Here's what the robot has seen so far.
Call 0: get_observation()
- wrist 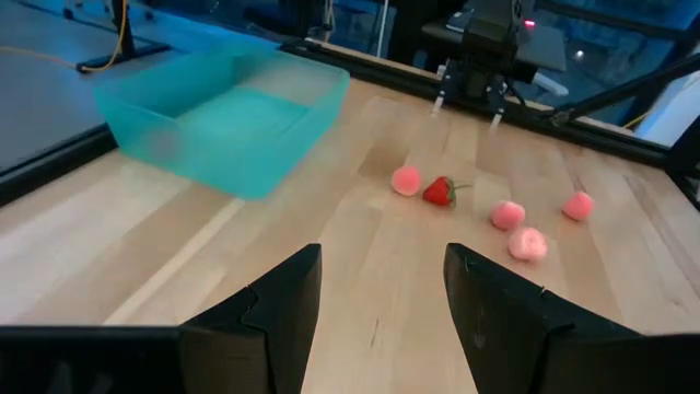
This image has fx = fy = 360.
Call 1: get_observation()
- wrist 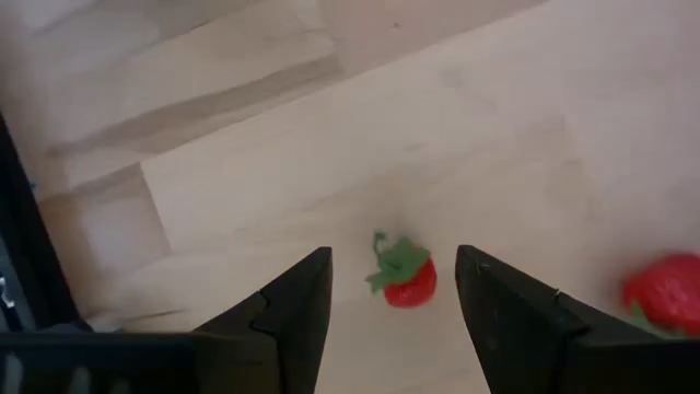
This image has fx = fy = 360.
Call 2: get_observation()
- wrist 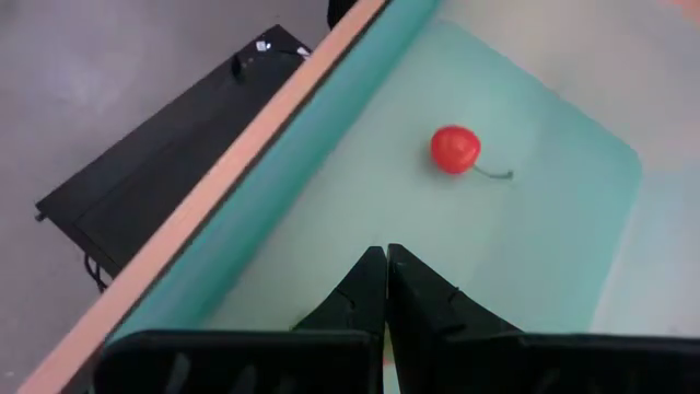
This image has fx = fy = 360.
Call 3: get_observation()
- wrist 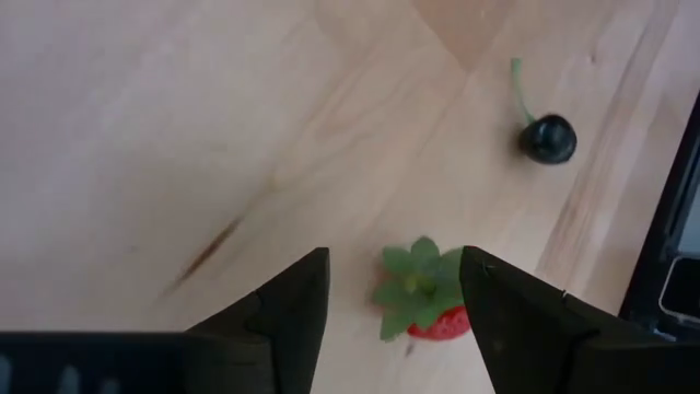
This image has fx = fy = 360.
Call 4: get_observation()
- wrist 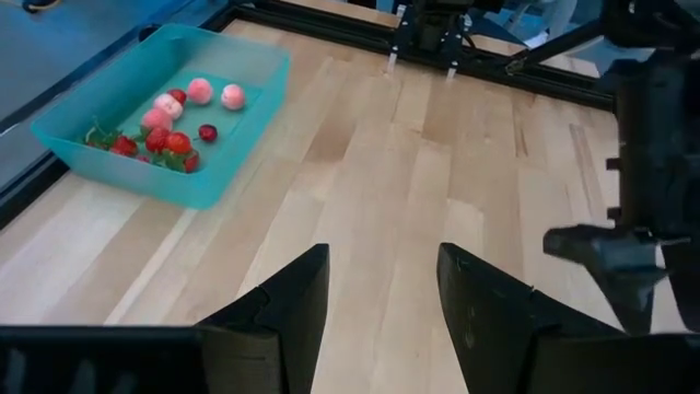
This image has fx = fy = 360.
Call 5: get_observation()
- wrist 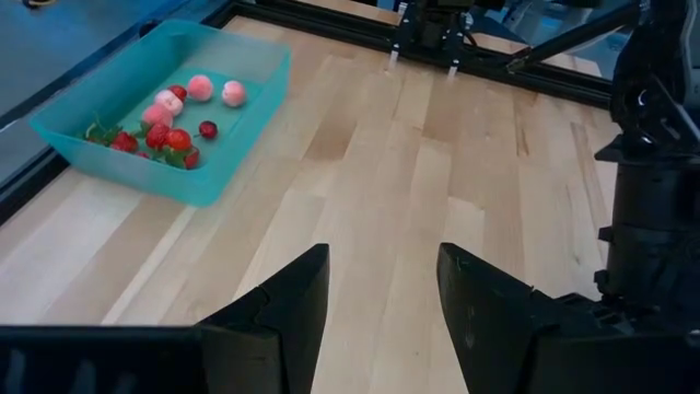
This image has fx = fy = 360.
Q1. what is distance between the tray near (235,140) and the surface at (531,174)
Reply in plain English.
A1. The direct distance between the tray near (235,140) and the surface at (531,174) works out to 15.3 inches.

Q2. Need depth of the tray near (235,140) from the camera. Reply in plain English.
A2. The image puts the tray near (235,140) at a depth of 15.4 inches.

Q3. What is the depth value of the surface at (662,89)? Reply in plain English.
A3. Seen from the camera, the surface at (662,89) lies at a depth of 9.6 inches.

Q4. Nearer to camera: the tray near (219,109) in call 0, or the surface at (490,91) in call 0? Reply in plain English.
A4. Between the tray near (219,109) in call 0 and the surface at (490,91) in call 0, the one more in the foreground is the tray near (219,109) in call 0.

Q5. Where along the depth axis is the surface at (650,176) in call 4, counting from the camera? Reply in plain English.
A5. The surface at (650,176) in call 4 sits 10.0 inches from the camera.

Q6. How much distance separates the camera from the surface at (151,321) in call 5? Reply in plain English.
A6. The z-distance from the camera to the surface at (151,321) in call 5 is 12.0 inches.

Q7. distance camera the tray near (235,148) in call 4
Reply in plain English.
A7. The tray near (235,148) in call 4 sits 15.7 inches from the camera.

